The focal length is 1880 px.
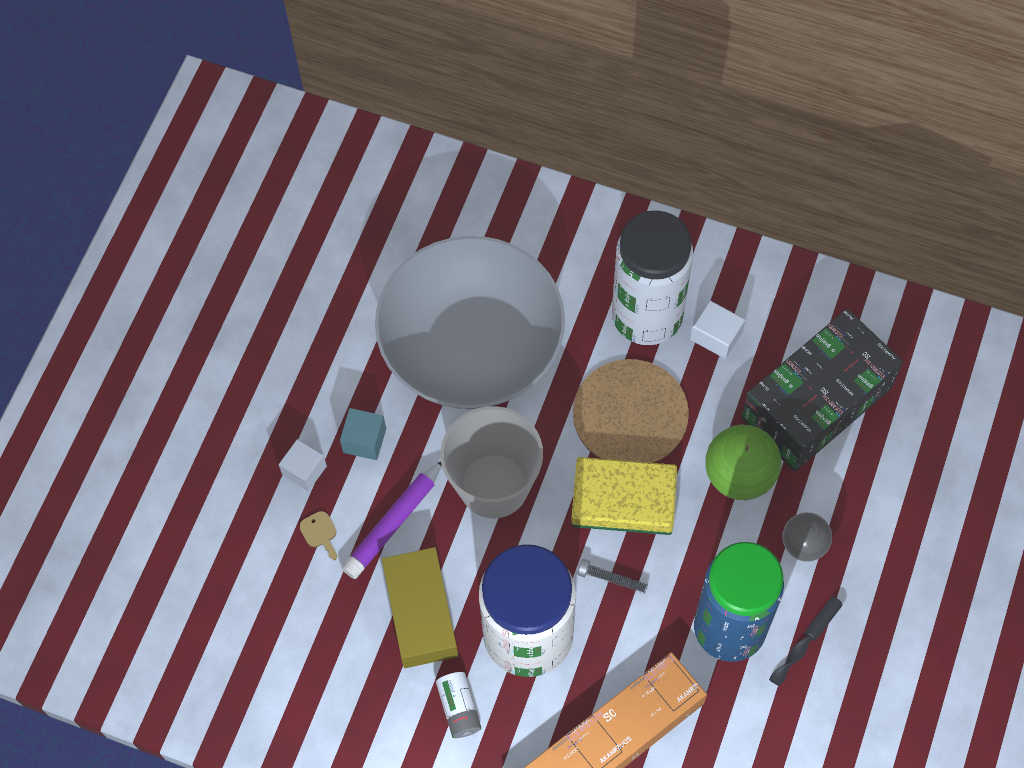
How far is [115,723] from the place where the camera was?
1600mm

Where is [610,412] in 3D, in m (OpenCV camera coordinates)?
(0.089, 0.026, 1.701)

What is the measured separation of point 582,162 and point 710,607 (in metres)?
0.83

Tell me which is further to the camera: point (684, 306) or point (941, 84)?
point (941, 84)

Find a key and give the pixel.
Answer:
(319,532)

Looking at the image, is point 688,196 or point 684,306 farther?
point 688,196

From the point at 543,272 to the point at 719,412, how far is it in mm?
204

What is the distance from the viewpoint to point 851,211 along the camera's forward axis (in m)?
2.09

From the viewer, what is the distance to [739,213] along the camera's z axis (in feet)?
7.16

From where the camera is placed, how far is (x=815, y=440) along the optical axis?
163.6 centimetres

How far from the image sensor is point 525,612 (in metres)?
1.49

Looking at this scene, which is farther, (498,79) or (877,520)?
(498,79)

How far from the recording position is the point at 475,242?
1721mm

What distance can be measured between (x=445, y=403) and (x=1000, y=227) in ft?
2.32

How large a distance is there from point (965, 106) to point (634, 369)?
43.8 centimetres

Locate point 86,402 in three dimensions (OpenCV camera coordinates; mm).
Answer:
(-390, 17, 1718)

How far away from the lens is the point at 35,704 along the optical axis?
160.8cm

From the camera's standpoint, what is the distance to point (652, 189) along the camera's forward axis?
86.81 inches

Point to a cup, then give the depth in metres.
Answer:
(492, 459), 1.685 metres
